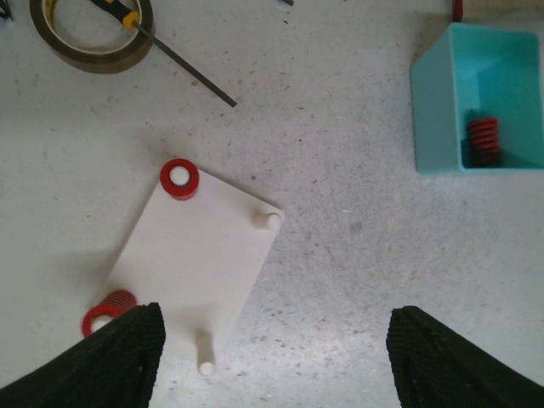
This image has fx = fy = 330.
(1) From fingertips to the screwdriver located at 129,17, what's the distance? Report lengths in cm.
Solution: Straight-line range from the fingertips to the screwdriver located at 129,17: 31.2 cm.
(2) Tell me the gap between the fingertips and the red spring located at 482,129. Report lengths in cm.
Solution: The distance from the fingertips to the red spring located at 482,129 is 38.2 cm.
